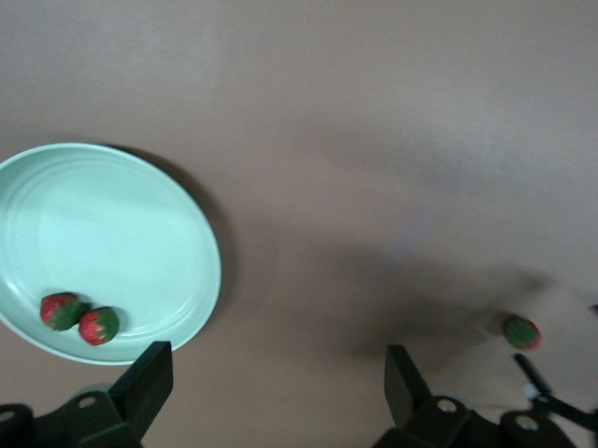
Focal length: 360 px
### Point x=502, y=348 — depth? Reply in plain English.
The picture puts point x=502, y=348 at a depth of 38.7 centimeters.

### Point x=551, y=318 — depth? Reply in plain English.
The picture puts point x=551, y=318 at a depth of 37.8 centimeters.

### Point x=396, y=249 — depth? Reply in plain English.
The picture puts point x=396, y=249 at a depth of 33.5 centimeters.

### Point x=298, y=105 — depth? Reply in plain English.
The picture puts point x=298, y=105 at a depth of 28.5 centimeters.

### Point x=539, y=320 — depth? Reply in plain English.
The picture puts point x=539, y=320 at a depth of 37.7 centimeters.

### Point x=294, y=35 — depth? Reply in plain English.
The picture puts point x=294, y=35 at a depth of 26.7 centimeters.

